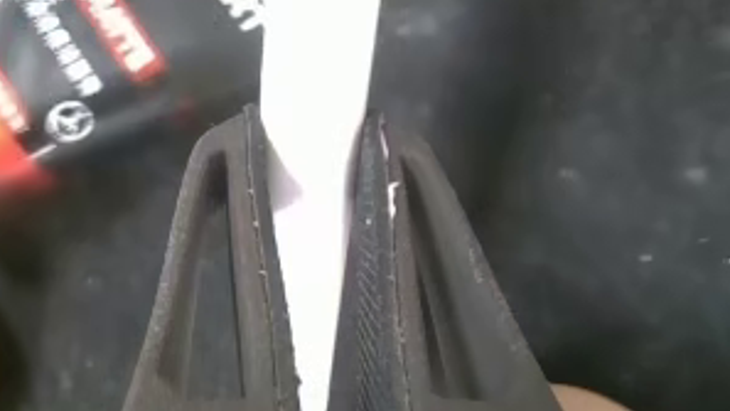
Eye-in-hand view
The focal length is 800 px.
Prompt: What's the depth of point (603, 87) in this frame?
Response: 175 millimetres

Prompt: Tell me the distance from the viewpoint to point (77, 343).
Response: 219 millimetres

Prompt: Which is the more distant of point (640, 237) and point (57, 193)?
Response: point (57, 193)

